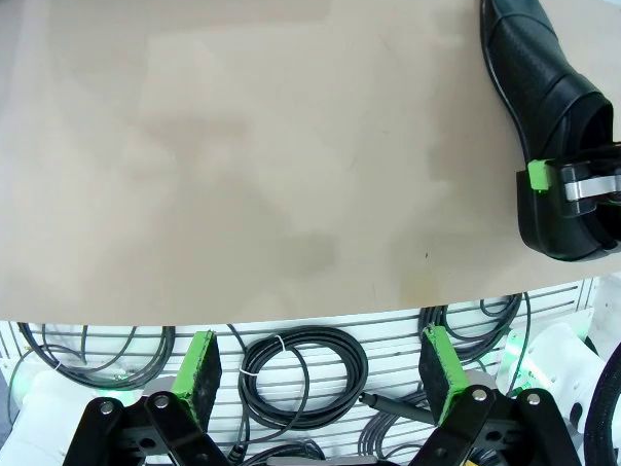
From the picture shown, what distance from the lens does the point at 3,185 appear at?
241mm

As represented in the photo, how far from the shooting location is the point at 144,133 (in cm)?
25.5

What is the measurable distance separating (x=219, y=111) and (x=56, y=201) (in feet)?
0.509

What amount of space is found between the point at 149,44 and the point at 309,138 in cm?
14.5

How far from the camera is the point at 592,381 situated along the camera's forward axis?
42.1cm

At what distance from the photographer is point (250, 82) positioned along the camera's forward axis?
0.848 ft

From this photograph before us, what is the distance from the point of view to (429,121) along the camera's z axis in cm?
28.8

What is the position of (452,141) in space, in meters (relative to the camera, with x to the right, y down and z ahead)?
(0.122, -0.078, 0.295)

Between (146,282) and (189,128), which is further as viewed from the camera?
(146,282)

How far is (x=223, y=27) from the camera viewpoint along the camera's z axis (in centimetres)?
24.4

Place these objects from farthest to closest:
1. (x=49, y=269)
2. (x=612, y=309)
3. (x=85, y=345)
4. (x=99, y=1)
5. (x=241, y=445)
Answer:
(x=612, y=309) → (x=241, y=445) → (x=85, y=345) → (x=49, y=269) → (x=99, y=1)

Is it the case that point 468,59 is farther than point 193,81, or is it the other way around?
point 468,59

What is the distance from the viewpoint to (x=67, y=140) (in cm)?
24.4

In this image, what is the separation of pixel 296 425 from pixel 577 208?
46.7 cm

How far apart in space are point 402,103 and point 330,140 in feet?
0.220

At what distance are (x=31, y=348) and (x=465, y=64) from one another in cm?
64.4

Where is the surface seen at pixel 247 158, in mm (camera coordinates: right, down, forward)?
(-48, -56, 273)

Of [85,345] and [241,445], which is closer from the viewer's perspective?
[85,345]

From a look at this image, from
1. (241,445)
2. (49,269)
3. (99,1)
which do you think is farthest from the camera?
(241,445)

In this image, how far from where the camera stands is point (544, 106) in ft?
0.763

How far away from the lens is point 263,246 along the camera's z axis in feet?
0.962

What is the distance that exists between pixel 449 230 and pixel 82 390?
1.701 feet

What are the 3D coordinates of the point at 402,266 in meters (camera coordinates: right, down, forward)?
(0.081, 0.030, 0.319)
